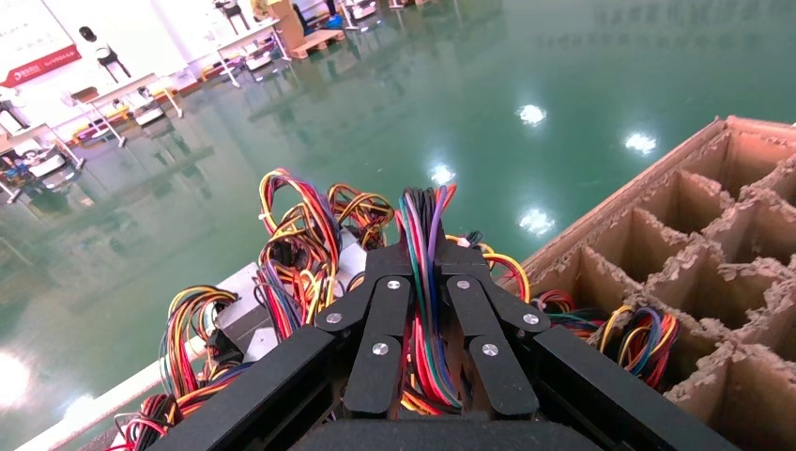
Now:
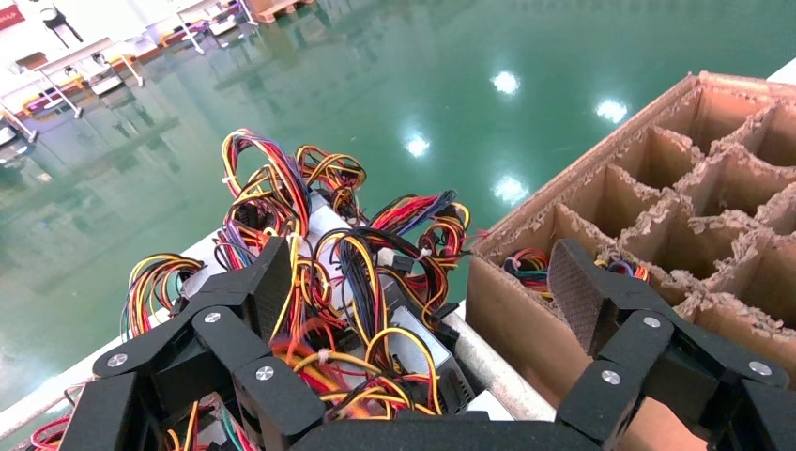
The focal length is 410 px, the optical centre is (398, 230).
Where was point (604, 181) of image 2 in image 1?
[630, 225]
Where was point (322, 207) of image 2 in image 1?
[352, 244]
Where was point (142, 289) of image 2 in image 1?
[180, 319]
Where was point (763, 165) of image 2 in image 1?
[794, 212]
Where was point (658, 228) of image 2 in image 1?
[687, 274]
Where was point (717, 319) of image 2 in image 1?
[751, 372]
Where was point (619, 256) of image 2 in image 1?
[647, 302]
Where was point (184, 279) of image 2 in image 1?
[219, 310]
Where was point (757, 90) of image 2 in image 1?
[788, 135]
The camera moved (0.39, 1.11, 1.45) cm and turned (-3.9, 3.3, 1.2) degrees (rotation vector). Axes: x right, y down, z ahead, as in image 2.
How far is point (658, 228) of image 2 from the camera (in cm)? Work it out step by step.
Same point in image 1: (687, 274)
Lens distortion: small
Without the rotation = (687, 274) rotated by (3.9, -3.3, -1.2) degrees = (652, 239)
Parallax in y = 239 - 228 = 11 px
Pixels from centre = 239 - 230 = 9 px
Depth = (focal length * move down - pixels from centre * move ahead) / parallax = (410 * 1.11 - 9 * 1.45) / 11 = (455.1 - 13.05) / 11 = 442.05 / 11 = 40.2 cm
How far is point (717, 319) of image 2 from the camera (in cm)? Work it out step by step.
Same point in image 1: (751, 372)
Lens distortion: small
Without the rotation = (751, 372) rotated by (3.9, -3.3, -1.2) degrees = (708, 329)
Parallax in y = 329 - 319 = 10 px
Pixels from centre = 329 - 230 = 99 px
Depth = (focal length * move down - pixels from centre * move ahead) / parallax = (410 * 1.11 - 99 * 1.45) / 10 = (455.1 - 143.55) / 10 = 311.55 / 10 = 31.2 cm
